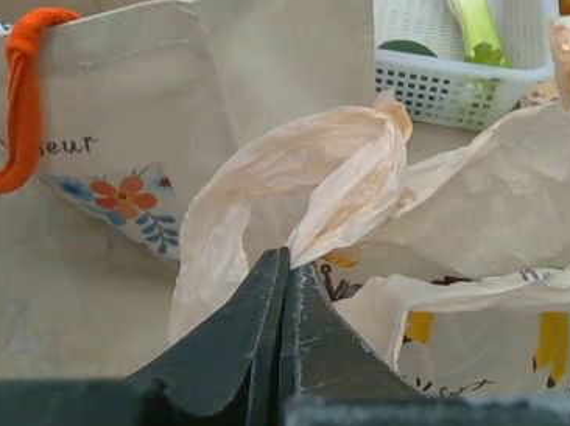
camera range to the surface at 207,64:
0.31m
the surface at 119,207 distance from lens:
0.40m
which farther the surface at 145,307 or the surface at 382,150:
the surface at 145,307
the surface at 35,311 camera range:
0.48m
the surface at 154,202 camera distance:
0.40m
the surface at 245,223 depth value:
0.18m
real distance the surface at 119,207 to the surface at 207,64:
0.13m
